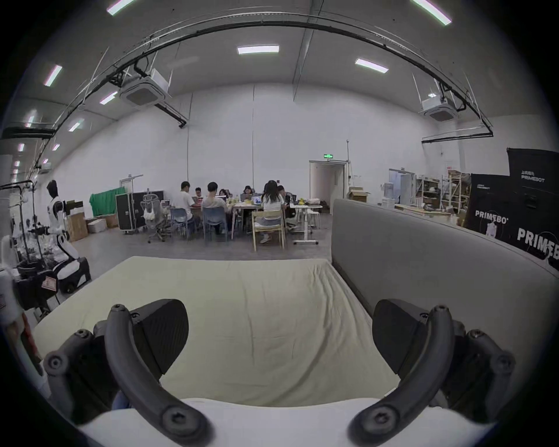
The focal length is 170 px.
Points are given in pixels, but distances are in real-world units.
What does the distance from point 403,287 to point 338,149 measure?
6379 mm

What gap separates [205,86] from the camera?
4.682 meters

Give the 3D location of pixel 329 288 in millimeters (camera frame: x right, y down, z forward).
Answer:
(307, 392, 934)

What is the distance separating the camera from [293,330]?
624mm

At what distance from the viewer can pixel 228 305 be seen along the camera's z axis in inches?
30.95

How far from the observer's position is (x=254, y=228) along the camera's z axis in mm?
2990

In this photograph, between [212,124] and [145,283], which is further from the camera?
[212,124]

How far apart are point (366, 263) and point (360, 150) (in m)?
6.548

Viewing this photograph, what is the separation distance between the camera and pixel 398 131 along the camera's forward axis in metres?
5.576

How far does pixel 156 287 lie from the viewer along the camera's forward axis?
866 millimetres

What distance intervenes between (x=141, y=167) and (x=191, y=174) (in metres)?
2.738

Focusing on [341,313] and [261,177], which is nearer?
[341,313]

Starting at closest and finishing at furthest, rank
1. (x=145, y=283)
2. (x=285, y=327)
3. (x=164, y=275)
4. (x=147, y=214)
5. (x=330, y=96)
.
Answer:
1. (x=285, y=327)
2. (x=145, y=283)
3. (x=164, y=275)
4. (x=147, y=214)
5. (x=330, y=96)

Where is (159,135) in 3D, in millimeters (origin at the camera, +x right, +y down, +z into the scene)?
(-5044, -3744, 5135)

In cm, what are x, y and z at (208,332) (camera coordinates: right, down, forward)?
(-31.0, 47.8, 58.4)

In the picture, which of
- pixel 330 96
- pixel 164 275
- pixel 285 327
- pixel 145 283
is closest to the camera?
pixel 285 327

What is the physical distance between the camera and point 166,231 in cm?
393.6

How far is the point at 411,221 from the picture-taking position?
1.453ft

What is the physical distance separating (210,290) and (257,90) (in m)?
6.993

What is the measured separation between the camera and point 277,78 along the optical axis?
4.748m

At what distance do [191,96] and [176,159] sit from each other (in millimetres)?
2824

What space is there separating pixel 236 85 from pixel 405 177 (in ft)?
29.215

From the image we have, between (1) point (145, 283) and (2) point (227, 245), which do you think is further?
(2) point (227, 245)
